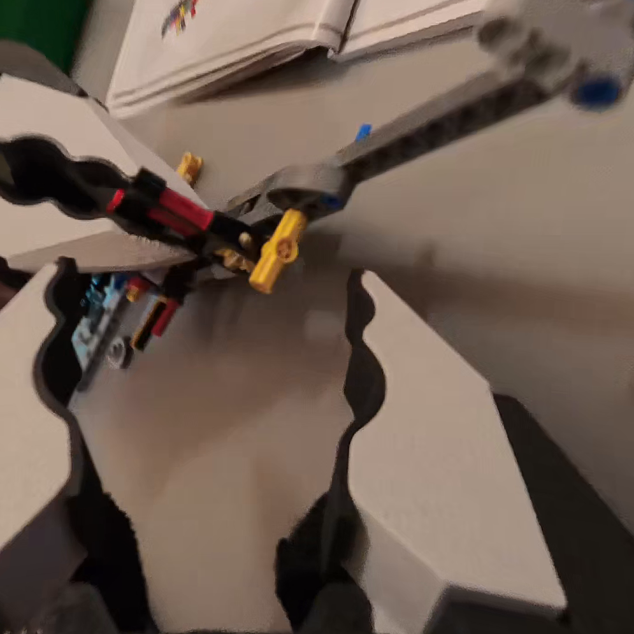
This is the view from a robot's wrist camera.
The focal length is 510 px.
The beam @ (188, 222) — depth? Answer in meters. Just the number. 0.139
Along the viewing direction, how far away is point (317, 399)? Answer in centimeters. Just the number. 18.0
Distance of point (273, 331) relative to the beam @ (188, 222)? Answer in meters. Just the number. 0.073
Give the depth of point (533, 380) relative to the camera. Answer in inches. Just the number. 5.4
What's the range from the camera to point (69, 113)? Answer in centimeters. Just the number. 16.4
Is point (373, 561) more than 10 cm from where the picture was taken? no
